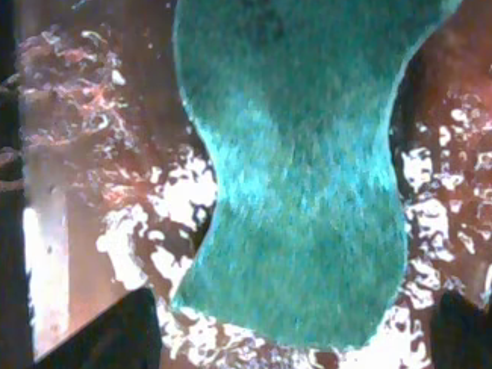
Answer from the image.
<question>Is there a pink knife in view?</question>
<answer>no</answer>
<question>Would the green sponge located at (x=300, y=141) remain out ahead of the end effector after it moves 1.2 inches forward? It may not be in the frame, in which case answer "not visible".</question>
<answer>yes</answer>
